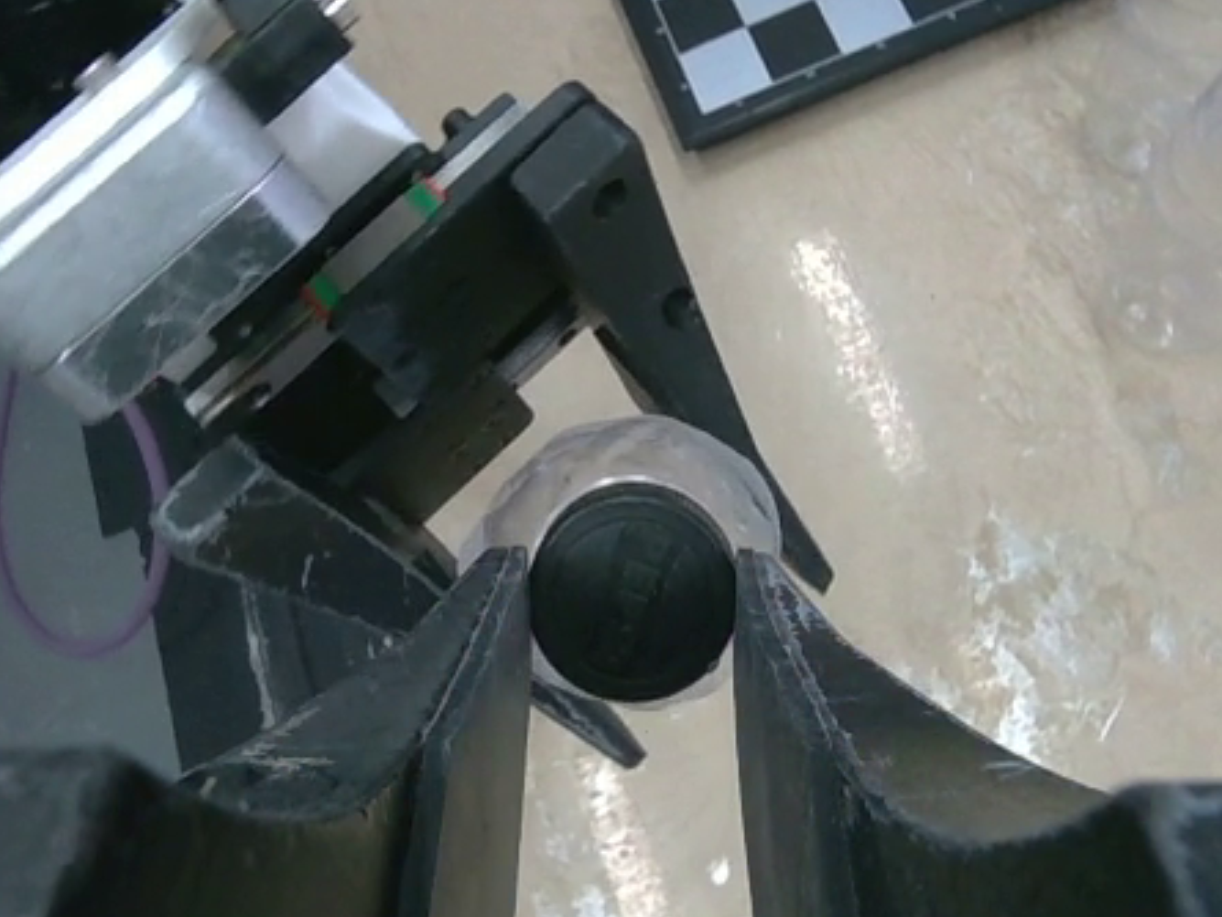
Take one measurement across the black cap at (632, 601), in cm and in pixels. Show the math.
Physical size: about 3.0 cm
Edge pixels: (632, 484), (632, 701)
Size in pixels = 701 - 484 = 217 px
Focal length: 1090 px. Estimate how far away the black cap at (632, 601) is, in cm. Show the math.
Depth = focal length * physical size / size in pixels = 1090 * 3.0 / 217 = 15.1 cm
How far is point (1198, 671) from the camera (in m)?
0.429
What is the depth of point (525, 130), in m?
0.181
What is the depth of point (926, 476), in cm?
46.9
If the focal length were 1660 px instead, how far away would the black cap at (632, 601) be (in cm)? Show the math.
Depth = focal length * physical size / size in pixels = 1660 * 3.0 / 217 = 22.9 cm
